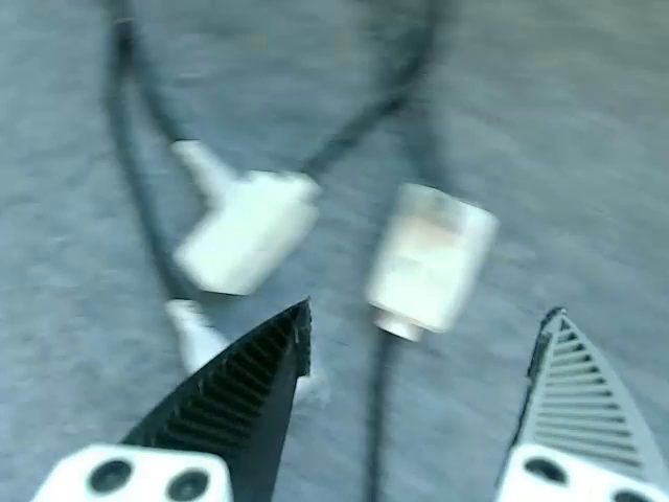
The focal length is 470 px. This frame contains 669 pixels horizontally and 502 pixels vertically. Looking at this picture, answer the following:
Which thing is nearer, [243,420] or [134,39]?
[243,420]

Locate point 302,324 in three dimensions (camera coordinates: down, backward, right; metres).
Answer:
(0.019, -0.124, -0.008)

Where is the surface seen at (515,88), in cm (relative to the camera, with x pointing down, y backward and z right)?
(-6.5, -18.7, 7.1)

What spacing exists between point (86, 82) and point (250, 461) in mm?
204

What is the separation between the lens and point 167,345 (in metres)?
0.204

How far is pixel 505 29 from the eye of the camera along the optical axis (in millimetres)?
189

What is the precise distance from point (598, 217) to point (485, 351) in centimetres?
6.6

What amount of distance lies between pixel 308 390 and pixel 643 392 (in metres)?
0.124

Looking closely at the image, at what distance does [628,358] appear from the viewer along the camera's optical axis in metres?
0.173

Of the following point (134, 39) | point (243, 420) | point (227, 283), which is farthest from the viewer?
point (134, 39)

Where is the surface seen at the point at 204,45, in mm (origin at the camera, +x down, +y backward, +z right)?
(-92, -210, -58)

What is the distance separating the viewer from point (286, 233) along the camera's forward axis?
18.1 cm

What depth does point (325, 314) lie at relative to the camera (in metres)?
0.192

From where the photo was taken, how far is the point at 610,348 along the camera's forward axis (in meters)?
0.174

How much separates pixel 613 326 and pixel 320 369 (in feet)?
0.365

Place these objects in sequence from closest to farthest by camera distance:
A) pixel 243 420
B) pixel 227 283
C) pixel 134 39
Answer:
pixel 243 420 < pixel 227 283 < pixel 134 39

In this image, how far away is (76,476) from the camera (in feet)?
0.231

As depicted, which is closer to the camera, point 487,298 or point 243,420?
point 243,420

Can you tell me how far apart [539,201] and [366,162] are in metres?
0.069

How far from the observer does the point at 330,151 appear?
0.645ft

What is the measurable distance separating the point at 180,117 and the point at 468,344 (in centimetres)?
15.5

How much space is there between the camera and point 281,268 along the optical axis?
19.6 centimetres
